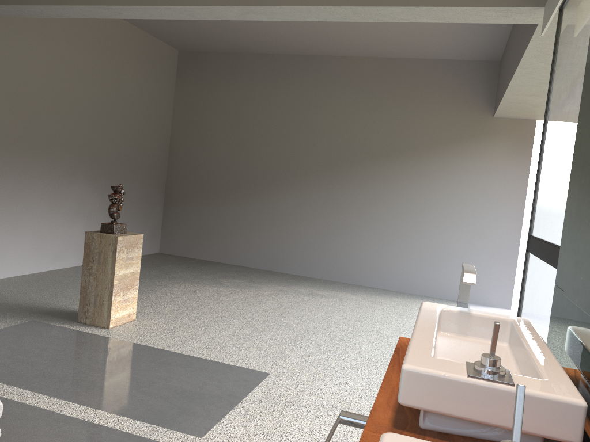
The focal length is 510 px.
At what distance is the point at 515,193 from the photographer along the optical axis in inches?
244

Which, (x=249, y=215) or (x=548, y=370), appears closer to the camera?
(x=548, y=370)

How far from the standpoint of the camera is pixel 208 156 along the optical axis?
7385 mm

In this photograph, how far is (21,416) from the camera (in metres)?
2.37

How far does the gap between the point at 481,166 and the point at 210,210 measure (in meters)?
3.73

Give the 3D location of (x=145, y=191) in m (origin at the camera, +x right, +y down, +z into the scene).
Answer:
(-2.08, -0.34, 7.12)

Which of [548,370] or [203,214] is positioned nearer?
[548,370]

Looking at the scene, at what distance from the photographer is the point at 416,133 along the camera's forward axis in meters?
6.52

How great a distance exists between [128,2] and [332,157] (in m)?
3.79

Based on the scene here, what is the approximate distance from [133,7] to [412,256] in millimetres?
4479

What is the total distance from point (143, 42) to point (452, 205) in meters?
4.50

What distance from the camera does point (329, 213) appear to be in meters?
6.88

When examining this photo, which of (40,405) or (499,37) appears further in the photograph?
(499,37)

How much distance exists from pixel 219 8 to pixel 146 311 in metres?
2.54

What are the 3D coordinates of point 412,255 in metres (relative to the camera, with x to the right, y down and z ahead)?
(1.51, 0.51, 6.58)

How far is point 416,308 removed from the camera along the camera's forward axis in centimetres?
570

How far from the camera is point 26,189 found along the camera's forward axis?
5.13m

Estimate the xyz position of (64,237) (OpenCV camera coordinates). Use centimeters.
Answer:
(-258, 25, 572)

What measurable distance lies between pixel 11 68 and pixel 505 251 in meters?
5.72

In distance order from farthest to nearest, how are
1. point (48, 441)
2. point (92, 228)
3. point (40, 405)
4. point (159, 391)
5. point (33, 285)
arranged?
1. point (92, 228)
2. point (33, 285)
3. point (159, 391)
4. point (40, 405)
5. point (48, 441)

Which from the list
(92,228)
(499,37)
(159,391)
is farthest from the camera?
(92,228)

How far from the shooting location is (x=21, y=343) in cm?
331

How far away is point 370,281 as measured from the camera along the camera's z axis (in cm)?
674
